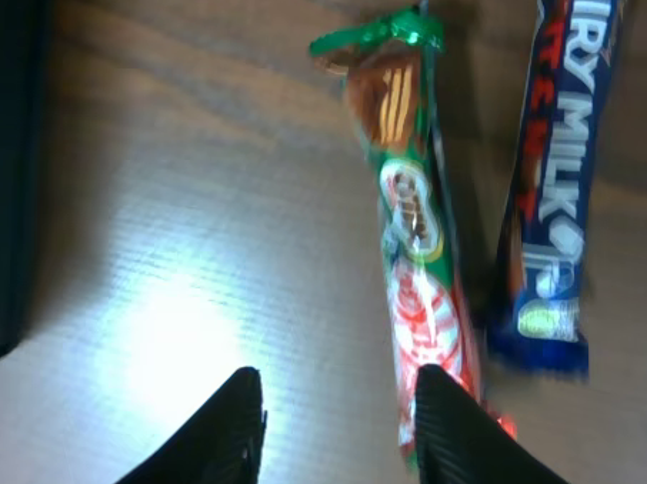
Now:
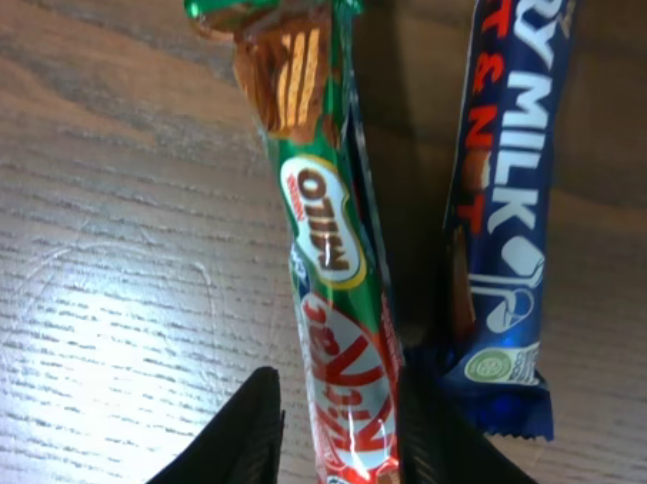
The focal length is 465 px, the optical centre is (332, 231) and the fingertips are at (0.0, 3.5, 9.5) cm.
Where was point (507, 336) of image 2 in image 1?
[552, 301]
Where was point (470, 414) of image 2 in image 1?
[522, 361]
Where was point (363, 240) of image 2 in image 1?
[441, 226]
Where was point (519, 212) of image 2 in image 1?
[564, 205]
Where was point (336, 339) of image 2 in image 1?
[419, 298]
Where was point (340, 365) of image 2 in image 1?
[422, 318]
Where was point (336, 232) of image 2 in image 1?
[422, 220]
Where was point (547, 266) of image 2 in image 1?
[587, 246]
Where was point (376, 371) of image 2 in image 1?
[449, 323]
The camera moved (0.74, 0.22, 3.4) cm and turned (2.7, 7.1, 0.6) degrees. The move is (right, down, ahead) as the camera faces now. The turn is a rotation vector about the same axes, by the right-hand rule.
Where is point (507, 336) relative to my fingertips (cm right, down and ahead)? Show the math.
Match in image 1: (552, 301)
Lens distortion: small
With the camera's turn undone = (552, 301) rotated by (-2.7, -7.1, -0.6) degrees = (487, 318)
Shift in x = 487 − 507 = -20 px
Pixels from centre = 487 − 332 = 155 px
Depth = (focal length × move right − pixels from centre × move ahead) ÷ shift = (465 × 0.74 − 155 × 3.4) ÷ (-20) = (344.1 − 527) ÷ (-20) = -182.9 ÷ (-20) = 9.1 cm
Right of the camera = (x − centre x) × depth ÷ focal length = (507 − 332) × 9.1 ÷ 465 = 3.4 cm
Down from the camera = (y − centre y) × depth ÷ focal length = (336 − 231) × 9.1 ÷ 465 = 2.1 cm
From the fingertips = (right, down, depth) − fingertips = (3.4, 2.1, 9.1) − (0.0, 3.5, 9.5) = (3.4, -1.4, -0.4) cm
If I closed now, would that point be between the fingertips? maybe
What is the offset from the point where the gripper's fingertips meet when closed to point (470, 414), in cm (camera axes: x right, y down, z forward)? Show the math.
Match in image 1: (522, 361)
Lens distortion: small
With the camera's turn undone = (522, 361) rotated by (-2.7, -7.1, -0.6) degrees = (461, 377)
Shift in y = 377 − 414 = -37 px
Pixels from centre = 377 − 231 = 146 px
Depth = (focal length × move down − pixels from centre × move ahead) ÷ shift = (465 × 0.22 − 146 × 3.4) ÷ (-37) = (102.3 − 496.4) ÷ (-37) = -394.1 ÷ (-37) = 10.7 cm
Right of the camera = (x − centre x) × depth ÷ focal length = (470 − 332) × 10.7 ÷ 465 = 3.2 cm
Down from the camera = (y − centre y) × depth ÷ focal length = (414 − 231) × 10.7 ÷ 465 = 4.2 cm
From the fingertips = (right, down, depth) − fingertips = (3.2, 4.2, 10.7) − (0.0, 3.5, 9.5) = (3.2, 0.7, 1.2) cm
If I closed now, would that point be between the fingertips? maybe
